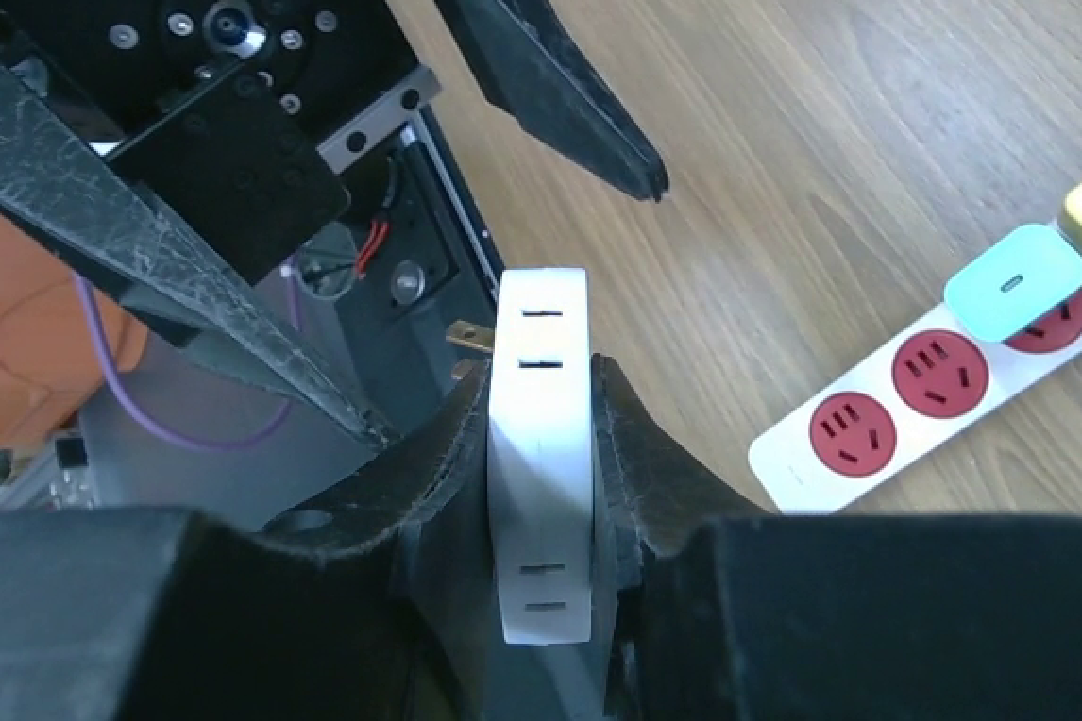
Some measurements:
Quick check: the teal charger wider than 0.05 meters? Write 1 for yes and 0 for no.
0
